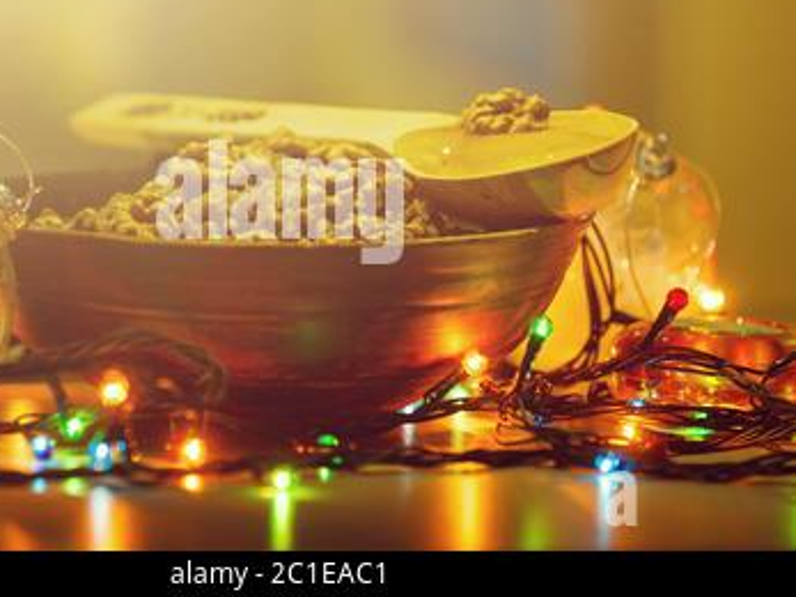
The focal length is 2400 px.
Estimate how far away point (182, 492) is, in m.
0.74
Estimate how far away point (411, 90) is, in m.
1.10
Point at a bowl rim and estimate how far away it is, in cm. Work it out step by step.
Pixel: (317, 246)
Edge pixels: (19, 233), (588, 223)
Span in pixels = sqrt((588 - 19)^2 + (233 - 223)^2) = 569 px
True span ≈ 18.5 cm
Distance from the camera = focal length * true span / span in pixels = 2400 * 18.5 / 569 = 78.0 cm
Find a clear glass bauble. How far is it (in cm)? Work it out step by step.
Pixel: (661, 228)
Edge pixels: (643, 318), (666, 138)
Span in pixels = sqrt((666 - 643)^2 + (318 - 138)^2) = 181 px
True span ≈ 7.4 cm
Distance from the camera = focal length * true span / span in pixels = 2400 * 7.4 / 181 = 98.1 cm
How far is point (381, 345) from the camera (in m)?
0.79
